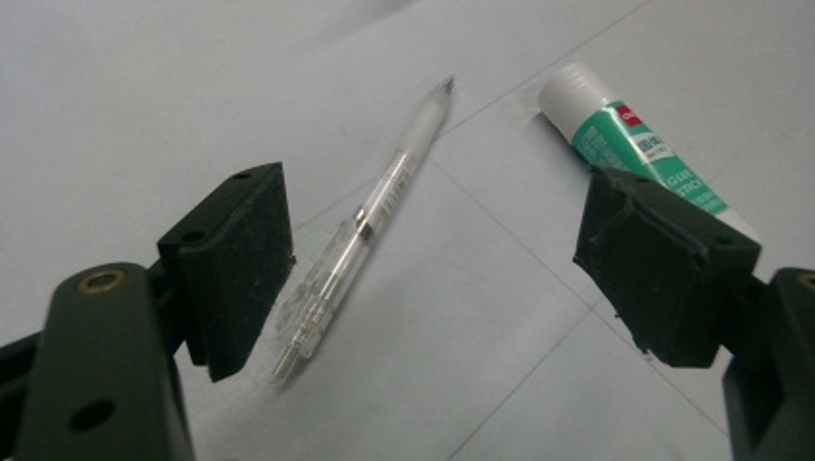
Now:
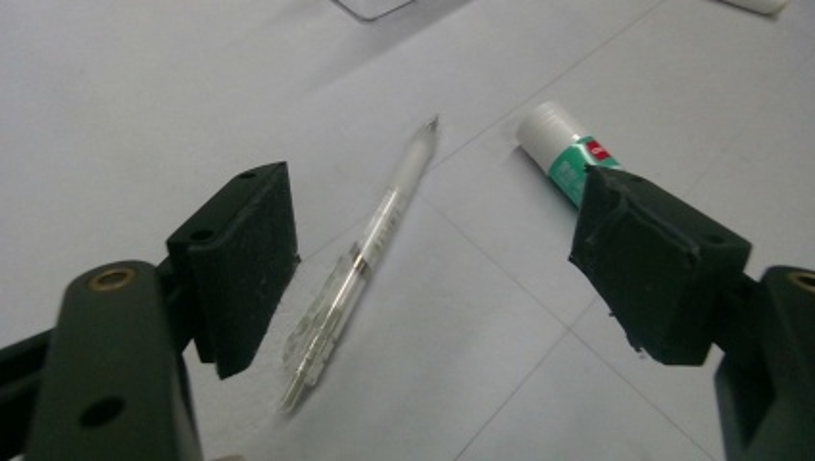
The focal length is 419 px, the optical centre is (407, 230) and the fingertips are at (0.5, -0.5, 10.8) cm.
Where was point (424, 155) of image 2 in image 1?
[437, 119]
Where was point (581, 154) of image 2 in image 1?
[611, 119]
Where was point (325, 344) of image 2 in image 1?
[323, 314]
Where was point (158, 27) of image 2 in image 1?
out of view
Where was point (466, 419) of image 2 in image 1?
[475, 401]
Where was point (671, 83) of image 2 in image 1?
[708, 52]
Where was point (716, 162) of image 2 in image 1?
[754, 137]
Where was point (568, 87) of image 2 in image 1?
[594, 53]
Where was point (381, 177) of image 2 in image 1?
[390, 140]
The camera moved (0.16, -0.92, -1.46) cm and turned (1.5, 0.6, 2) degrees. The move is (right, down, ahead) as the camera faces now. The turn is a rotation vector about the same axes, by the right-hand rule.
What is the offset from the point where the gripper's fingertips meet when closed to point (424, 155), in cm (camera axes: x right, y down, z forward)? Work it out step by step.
In image 1: (437, 119)
Lens distortion: small
With the camera's turn undone = (437, 119) rotated by (-1.5, -0.6, -2) degrees = (429, 130)
Disparity in y = 130 - 155 = -25 px
Pixels from centre = 130 - 230 = -100 px
Depth = (focal length * move down - pixels from centre * move ahead) / disparity = (419 * (-0.92) - (-100) * (-1.46)) / (-25) = (-385.48 - 146) / (-25) = -531.48 / (-25) = 21.3 cm
Right of the camera = (x - centre x) * depth / focal length = (424 - 407) * 21.3 / 419 = 0.9 cm
Down from the camera = (y - centre y) * depth / focal length = (155 - 230) * 21.3 / 419 = -3.8 cm
From the fingertips = (right, down, depth) - fingertips = (0.9, -3.8, 21.3) - (0.5, -0.5, 10.8) = (0.4, -3.3, 10.5) cm
Between the fingers? no
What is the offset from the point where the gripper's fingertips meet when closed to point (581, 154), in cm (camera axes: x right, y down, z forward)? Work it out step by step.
In image 1: (611, 119)
Lens distortion: small
With the camera's turn undone = (611, 119) rotated by (-1.5, -0.6, -2) degrees = (600, 124)
Disparity in y = 124 - 154 = -30 px
Pixels from centre = 124 - 230 = -106 px
Depth = (focal length * move down - pixels from centre * move ahead) / disparity = (419 * (-0.92) - (-106) * (-1.46)) / (-30) = (-385.48 - 154.76) / (-30) = -540.24 / (-30) = 18.0 cm
Right of the camera = (x - centre x) * depth / focal length = (581 - 407) * 18.0 / 419 = 7.5 cm
Down from the camera = (y - centre y) * depth / focal length = (154 - 230) * 18.0 / 419 = -3.3 cm
From the fingertips = (right, down, depth) - fingertips = (7.5, -3.3, 18.0) - (0.5, -0.5, 10.8) = (7.0, -2.8, 7.2) cm
Between the fingers? no
